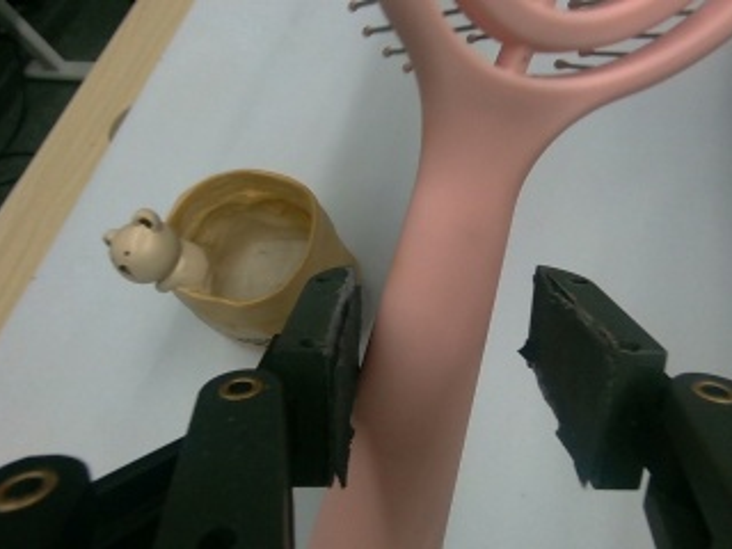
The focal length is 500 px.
[request] Of the point at (341, 433) and the point at (184, 67), which has the smaller depth? Answer in a sentence.
[reply] It's the point at (341, 433).
[request] The point at (415, 483) — depth? A rough figure will do. Tell me briefly.
[reply] 10 cm or so.
[request] Need depth of the point at (403, 163) from the camera. A rough figure will do. Answer in a sentence.
[reply] It's about 31 cm away.
